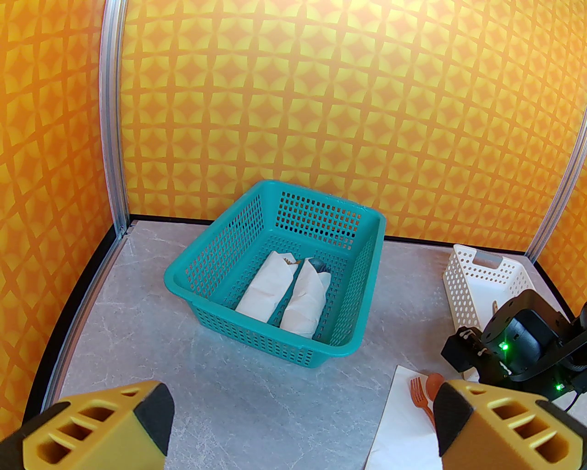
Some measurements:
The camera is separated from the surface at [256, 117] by 54.9 cm.
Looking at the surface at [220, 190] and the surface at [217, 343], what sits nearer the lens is the surface at [217, 343].
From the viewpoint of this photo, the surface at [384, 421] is 35.3 cm away.
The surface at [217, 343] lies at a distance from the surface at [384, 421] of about 26.2 cm.
